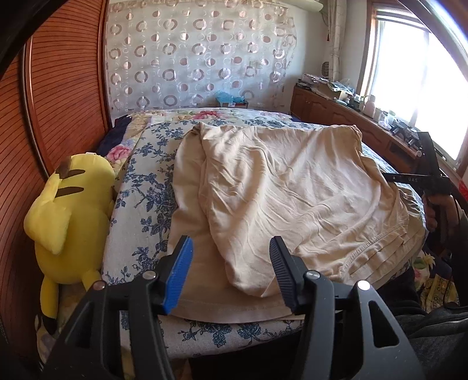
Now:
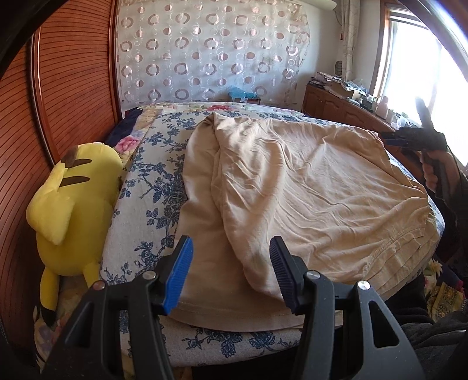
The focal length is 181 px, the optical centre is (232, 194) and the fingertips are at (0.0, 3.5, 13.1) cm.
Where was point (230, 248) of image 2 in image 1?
[216, 249]
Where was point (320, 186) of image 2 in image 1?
[301, 190]
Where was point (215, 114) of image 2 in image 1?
[201, 124]
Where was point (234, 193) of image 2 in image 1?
[218, 200]
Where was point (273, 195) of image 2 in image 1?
[253, 200]
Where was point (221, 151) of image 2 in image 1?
[207, 161]
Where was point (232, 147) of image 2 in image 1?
[217, 157]
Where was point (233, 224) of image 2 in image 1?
[218, 227]
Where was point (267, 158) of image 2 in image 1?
[250, 165]
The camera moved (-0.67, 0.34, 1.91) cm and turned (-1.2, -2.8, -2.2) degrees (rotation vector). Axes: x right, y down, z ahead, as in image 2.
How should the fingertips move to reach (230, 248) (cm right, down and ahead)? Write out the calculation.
In image 1: (216, 249)
Lens distortion: small
With the camera's turn undone = (216, 249) rotated by (1.2, 2.8, 2.2) degrees = (223, 244)
Disparity in x = 223 - 230 = -7 px, too small to triangulate
Estimated depth ≈ 14.6 cm
Right of the camera = (x - centre x) * depth / focal length = (230 - 232) * 14.6 / 181 = -0.2 cm
Down from the camera = (y - centre y) * depth / focal length = (248 - 194) * 14.6 / 181 = 4.4 cm
From the fingertips = (right, down, depth) - fingertips = (-0.2, 4.4, 14.6) - (0.0, 3.5, 13.1) = (-0.2, 0.9, 1.5) cm
Between the fingers? maybe
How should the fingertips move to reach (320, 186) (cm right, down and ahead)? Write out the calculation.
In image 1: (301, 190)
Lens distortion: small
With the camera's turn undone = (301, 190) rotated by (1.2, 2.8, 2.2) degrees = (312, 189)
Disparity in x = 312 - 320 = -8 px, too small to triangulate
Estimated depth ≈ 22.2 cm
Right of the camera ≈ 11.8 cm
Down from the camera ≈ -1.0 cm
From the fingertips = (right, down, depth) - fingertips = (11.8, -1.0, 22.2) - (0.0, 3.5, 13.1) = (11.8, -4.5, 9.1) cm
Between the fingers? no
